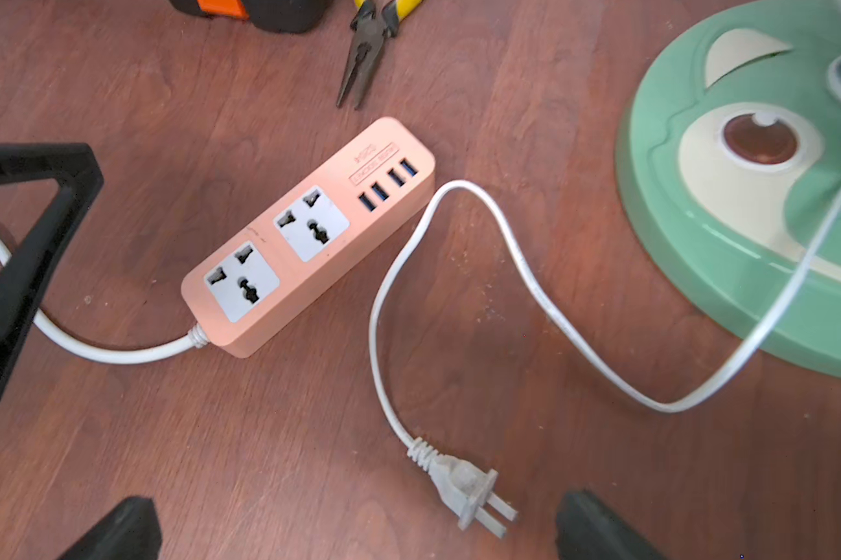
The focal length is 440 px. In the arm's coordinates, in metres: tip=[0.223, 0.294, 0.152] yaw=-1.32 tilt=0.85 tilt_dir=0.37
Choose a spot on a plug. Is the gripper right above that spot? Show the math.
Plug: at (465, 485)
Spot straight below the gripper: (401, 486)
Error right in the picture ≈ 0.032 m
Error up in the picture ≈ 0.001 m
Picture right, in the arm's axes = (cos(yaw), sin(yaw)) = (cos(-1.32), sin(-1.32)) = (0.248, -0.969)
Picture up, in the arm's axes = (-sin(yaw), cos(yaw)) = (0.969, 0.248)
Move = error right × picture right + error up × picture up = 0.032 × (0.248, -0.969) + 0.001 × (0.969, 0.248) = (0.009, -0.031) m
New position = tip + move = (0.223, 0.294) + (0.009, -0.031) = (0.232, 0.263) m
Distance to move = √(0.009² + (-0.031)²) = 0.032 m
Lined up (within 0.02 m)? 0.032 ≥ 0.02, so no
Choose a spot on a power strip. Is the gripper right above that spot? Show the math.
Power strip: at (344, 210)
Spot straight below the gripper: (401, 486)
Error right in the picture ≈ -0.029 m
Error up in the picture ≈ 0.138 m
Picture right, in the arm's axes = (cos(yaw), sin(yaw)) = (cos(-1.32), sin(-1.32)) = (0.248, -0.969)
Picture up, in the arm's axes = (-sin(yaw), cos(yaw)) = (0.969, 0.248)
Move = error right × picture right + error up × picture up = -0.029 × (0.248, -0.969) + 0.138 × (0.969, 0.248) = (0.127, 0.062) m
New position = tip + move = (0.223, 0.294) + (0.127, 0.062) = (0.350, 0.356) m
Distance to move = √(0.127² + 0.062²) = 0.141 m
Lined up (within 0.02 m)? 0.141 ≥ 0.02, so no
